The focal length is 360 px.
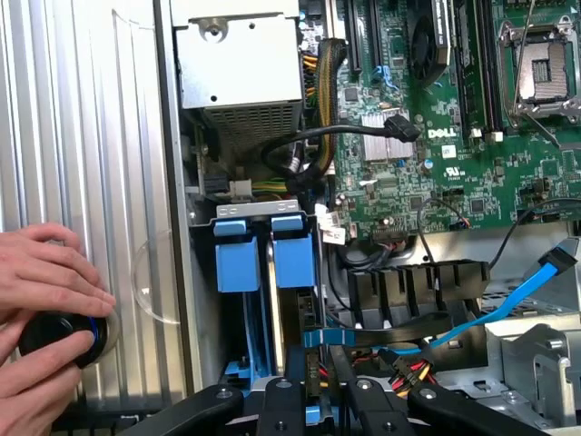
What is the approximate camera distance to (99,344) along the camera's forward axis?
12.71 inches

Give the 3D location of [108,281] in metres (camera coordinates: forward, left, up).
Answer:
(0.351, 0.179, -0.058)

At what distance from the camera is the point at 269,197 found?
26.6cm

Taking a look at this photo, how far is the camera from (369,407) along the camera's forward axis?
9.3 centimetres

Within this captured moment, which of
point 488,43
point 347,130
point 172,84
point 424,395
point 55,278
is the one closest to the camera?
point 424,395

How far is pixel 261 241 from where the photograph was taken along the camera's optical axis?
0.20m

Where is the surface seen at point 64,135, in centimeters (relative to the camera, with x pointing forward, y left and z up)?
(35.3, 22.5, 8.6)

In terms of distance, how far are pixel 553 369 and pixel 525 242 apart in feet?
0.60

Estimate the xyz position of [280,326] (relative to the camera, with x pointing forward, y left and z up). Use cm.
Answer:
(20.0, 0.5, -5.8)

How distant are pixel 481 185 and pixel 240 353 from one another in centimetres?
26.6

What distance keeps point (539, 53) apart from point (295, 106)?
0.29m

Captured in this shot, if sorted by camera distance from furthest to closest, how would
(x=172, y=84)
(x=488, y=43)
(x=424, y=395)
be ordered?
1. (x=488, y=43)
2. (x=172, y=84)
3. (x=424, y=395)

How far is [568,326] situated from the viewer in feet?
0.84

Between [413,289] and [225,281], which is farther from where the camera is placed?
[413,289]

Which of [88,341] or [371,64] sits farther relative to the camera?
[371,64]

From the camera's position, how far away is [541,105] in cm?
33.4

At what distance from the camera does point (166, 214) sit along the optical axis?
1.161 ft

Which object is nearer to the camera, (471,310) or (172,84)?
(172,84)

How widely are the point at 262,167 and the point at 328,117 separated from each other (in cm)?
9.1

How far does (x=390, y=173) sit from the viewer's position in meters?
0.33

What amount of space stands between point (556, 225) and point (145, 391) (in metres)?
0.44

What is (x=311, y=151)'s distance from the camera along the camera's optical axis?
0.33 metres
